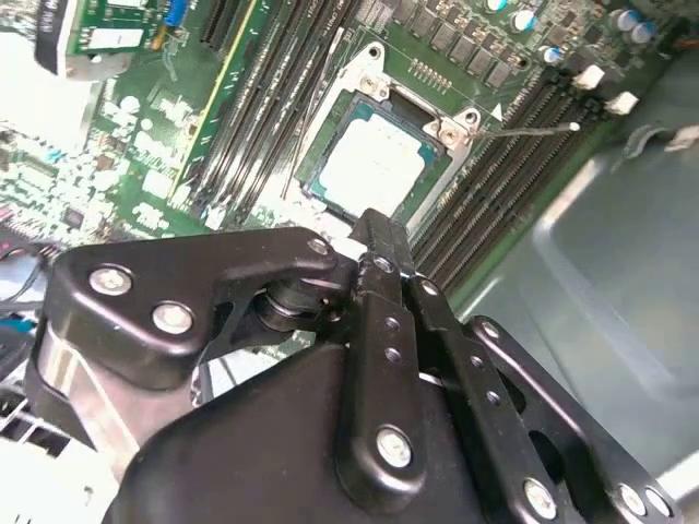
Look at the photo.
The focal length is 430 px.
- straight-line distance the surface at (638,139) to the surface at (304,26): 16.1 cm
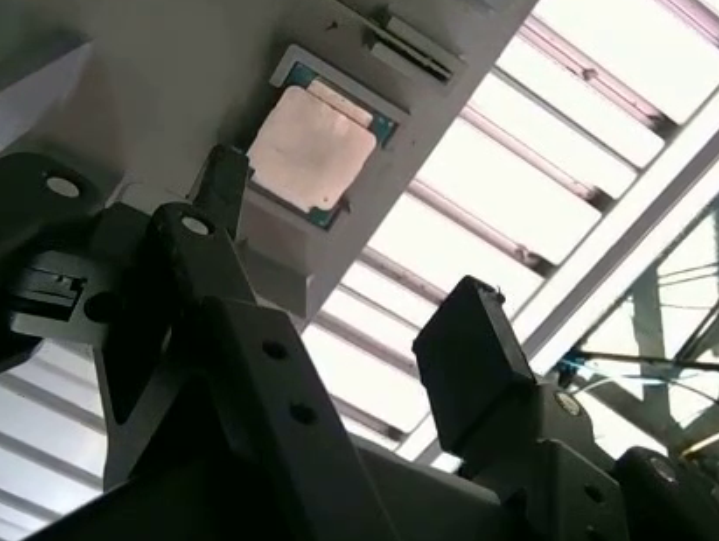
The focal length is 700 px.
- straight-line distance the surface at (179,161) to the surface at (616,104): 18.8 cm
